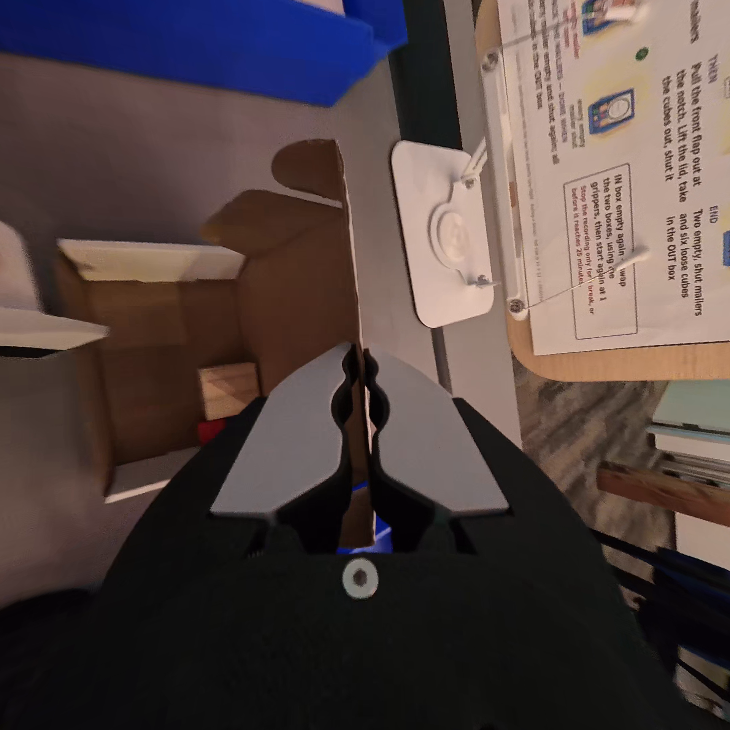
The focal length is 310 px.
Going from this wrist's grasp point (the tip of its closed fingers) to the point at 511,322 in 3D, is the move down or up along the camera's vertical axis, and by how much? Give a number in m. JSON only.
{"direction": "up", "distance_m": 0.034}

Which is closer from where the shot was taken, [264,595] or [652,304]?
[264,595]

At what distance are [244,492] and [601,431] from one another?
3.232 m

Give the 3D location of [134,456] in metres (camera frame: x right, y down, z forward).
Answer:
(-0.177, 0.070, 0.235)

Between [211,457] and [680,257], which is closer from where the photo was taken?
[211,457]

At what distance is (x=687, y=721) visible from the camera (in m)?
0.040

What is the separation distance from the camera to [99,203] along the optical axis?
0.719ft

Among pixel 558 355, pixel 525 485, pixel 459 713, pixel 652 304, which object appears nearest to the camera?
pixel 459 713

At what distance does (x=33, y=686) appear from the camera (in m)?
0.193

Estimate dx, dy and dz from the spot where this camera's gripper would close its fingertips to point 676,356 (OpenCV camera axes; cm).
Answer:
(24.0, 0.0, 9.0)

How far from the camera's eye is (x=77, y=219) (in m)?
0.213

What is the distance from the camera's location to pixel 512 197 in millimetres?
261

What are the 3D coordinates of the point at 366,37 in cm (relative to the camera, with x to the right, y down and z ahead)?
(0.1, -24.4, 22.8)

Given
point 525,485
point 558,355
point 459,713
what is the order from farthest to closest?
point 558,355
point 525,485
point 459,713

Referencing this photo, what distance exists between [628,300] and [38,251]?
0.426 meters

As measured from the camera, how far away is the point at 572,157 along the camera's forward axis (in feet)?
0.774

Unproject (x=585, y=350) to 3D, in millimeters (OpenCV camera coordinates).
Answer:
(189, -13, 263)

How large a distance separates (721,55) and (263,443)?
1.117 feet

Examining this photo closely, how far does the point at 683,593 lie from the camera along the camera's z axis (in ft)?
5.701

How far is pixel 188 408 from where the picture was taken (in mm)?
253

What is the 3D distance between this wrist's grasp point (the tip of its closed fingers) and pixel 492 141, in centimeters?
22.7

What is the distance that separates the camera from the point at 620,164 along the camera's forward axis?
22.4 cm

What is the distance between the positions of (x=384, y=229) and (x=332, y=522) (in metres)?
0.348

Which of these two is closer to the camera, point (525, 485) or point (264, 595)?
point (264, 595)

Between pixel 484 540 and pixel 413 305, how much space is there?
35.1 centimetres

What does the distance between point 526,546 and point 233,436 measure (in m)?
0.072

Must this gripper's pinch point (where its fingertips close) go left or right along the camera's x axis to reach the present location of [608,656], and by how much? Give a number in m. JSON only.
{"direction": "right", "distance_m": 0.035}
